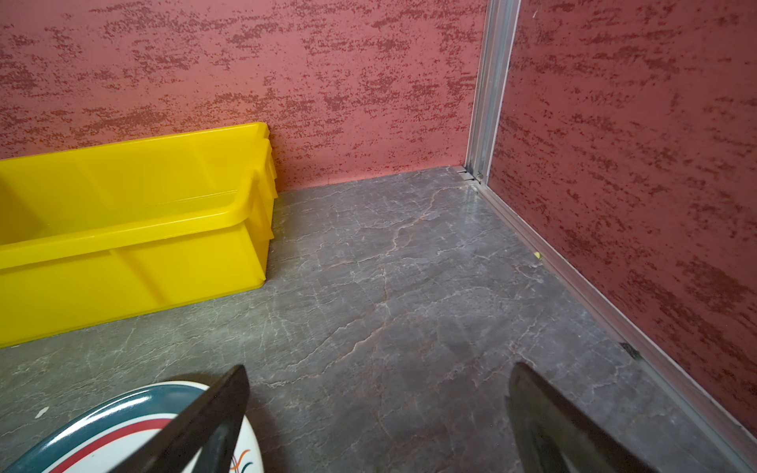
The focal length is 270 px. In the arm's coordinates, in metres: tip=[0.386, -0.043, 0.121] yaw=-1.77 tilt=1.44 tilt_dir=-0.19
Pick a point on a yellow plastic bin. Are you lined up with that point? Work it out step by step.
Yellow plastic bin: at (135, 225)
Going straight down, the gripper lands: below the image
Offset right in the image ≈ -0.190 m
Offset up in the image ≈ 0.123 m
Image right, in the arm's axes = (cos(yaw), sin(yaw)) = (cos(-1.77), sin(-1.77)) = (-0.198, -0.980)
Image up, in the arm's axes = (-sin(yaw), cos(yaw)) = (0.980, -0.198)
Move = offset right * image right + offset up * image up = -0.190 * (-0.198, -0.980) + 0.123 * (0.980, -0.198) = (0.158, 0.162) m
Target = tip + move = (0.386, -0.043) + (0.158, 0.162) = (0.544, 0.119) m
Distance to move = sqrt(0.158^2 + 0.162^2) = 0.226 m
Lined up (within 0.02 m)? 0.226 >= 0.02, so no
